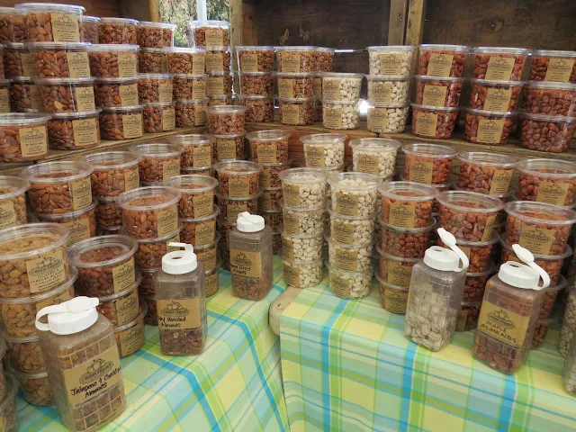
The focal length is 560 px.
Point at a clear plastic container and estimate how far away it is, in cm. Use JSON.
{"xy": [58, 186], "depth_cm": 92.3}
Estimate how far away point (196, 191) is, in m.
1.042
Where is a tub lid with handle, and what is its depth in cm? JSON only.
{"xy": [68, 316], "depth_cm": 74.0}
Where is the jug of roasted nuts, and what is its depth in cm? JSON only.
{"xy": [510, 313], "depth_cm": 85.8}
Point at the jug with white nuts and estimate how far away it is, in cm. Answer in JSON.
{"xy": [436, 294], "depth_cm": 91.1}
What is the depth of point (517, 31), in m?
1.238
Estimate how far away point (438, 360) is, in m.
0.923
